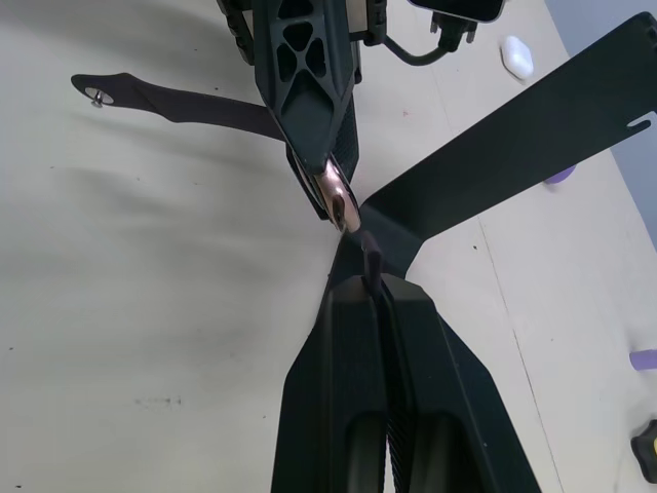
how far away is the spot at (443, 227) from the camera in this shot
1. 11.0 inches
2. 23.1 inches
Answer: 1
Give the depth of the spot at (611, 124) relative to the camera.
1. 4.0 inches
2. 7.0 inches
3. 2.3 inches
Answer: 2
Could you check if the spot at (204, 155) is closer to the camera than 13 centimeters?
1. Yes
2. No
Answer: 2
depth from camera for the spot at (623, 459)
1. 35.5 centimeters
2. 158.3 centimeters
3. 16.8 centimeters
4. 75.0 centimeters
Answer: 1
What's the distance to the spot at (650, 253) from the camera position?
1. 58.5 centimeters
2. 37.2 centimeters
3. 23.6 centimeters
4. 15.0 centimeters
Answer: 1
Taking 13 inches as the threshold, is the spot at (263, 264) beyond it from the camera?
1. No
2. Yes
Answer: 1
